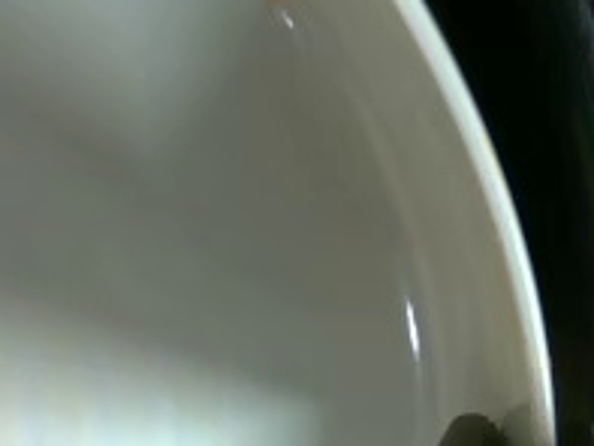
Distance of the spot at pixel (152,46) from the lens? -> I'd estimate 12.7 centimetres.
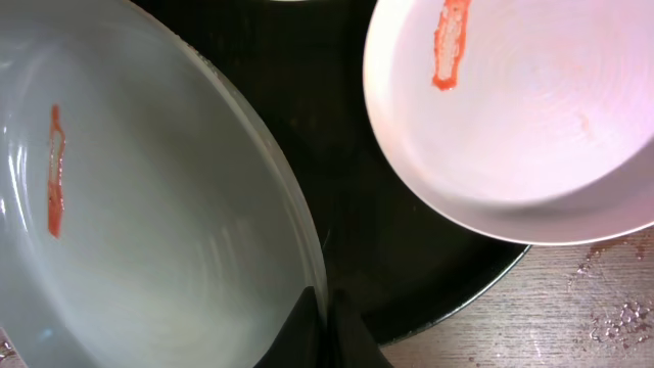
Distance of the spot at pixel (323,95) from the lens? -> I'd estimate 20.6 centimetres.
